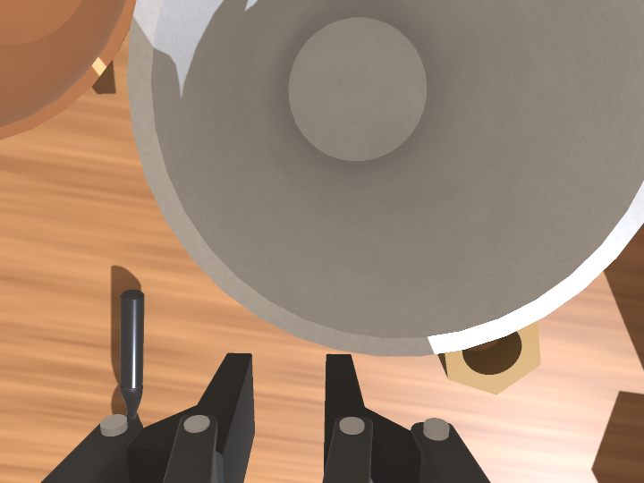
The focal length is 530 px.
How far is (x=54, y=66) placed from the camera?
0.157 m

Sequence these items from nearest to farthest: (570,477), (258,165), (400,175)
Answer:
(258,165) → (400,175) → (570,477)

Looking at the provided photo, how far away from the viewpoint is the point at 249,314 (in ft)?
0.638

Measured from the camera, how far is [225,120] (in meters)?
0.098

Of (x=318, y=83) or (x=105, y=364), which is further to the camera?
(x=105, y=364)

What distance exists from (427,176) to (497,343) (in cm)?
9.0

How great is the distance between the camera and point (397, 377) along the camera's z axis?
202mm

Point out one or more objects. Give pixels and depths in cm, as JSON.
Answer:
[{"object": "cup", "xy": [394, 157], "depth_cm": 16.6}, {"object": "nut", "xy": [495, 361], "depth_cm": 18.9}]

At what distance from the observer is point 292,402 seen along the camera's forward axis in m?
0.205

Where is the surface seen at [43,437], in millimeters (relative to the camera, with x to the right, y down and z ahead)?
(-111, 78, 210)

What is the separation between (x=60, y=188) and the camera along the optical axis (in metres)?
0.181

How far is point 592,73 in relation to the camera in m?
0.082

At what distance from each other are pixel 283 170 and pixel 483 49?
5.3 centimetres

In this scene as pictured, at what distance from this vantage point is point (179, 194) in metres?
0.071

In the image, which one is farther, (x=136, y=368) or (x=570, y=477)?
(x=570, y=477)

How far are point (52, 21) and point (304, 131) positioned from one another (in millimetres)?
84

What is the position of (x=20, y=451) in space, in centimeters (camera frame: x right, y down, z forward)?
(-12.1, 8.4, 21.2)

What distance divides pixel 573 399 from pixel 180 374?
153 millimetres
